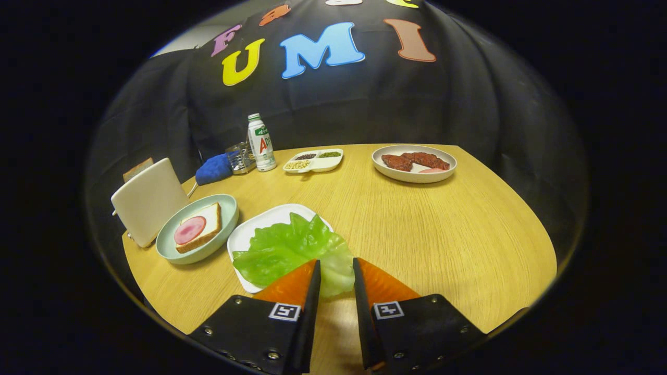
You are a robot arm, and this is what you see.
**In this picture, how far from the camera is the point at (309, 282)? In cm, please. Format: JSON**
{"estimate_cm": 11}

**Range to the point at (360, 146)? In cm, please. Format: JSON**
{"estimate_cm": 61}

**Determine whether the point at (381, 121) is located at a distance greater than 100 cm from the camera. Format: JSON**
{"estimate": false}

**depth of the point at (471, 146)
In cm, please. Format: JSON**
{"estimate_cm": 48}

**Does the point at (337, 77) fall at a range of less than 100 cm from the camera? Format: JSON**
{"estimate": true}

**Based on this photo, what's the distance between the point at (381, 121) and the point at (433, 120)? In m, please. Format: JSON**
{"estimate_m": 0.20}

